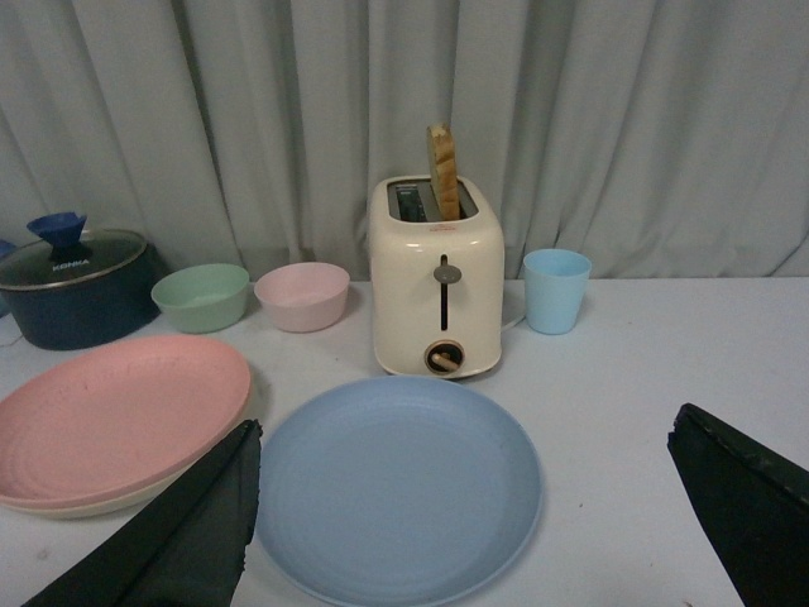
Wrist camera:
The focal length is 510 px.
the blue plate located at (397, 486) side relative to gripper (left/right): left
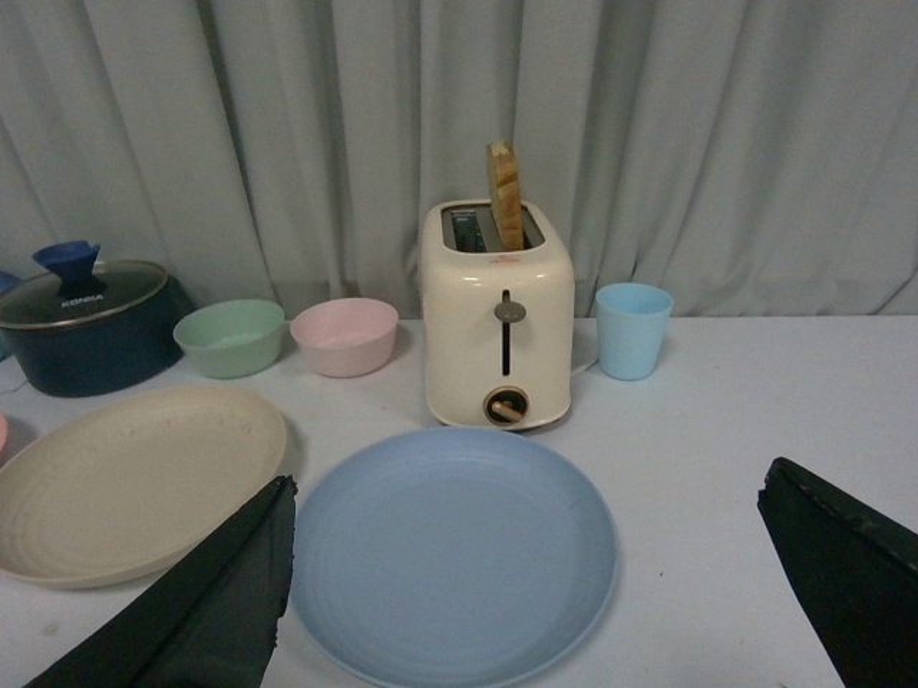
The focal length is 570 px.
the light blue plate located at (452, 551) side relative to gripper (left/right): left
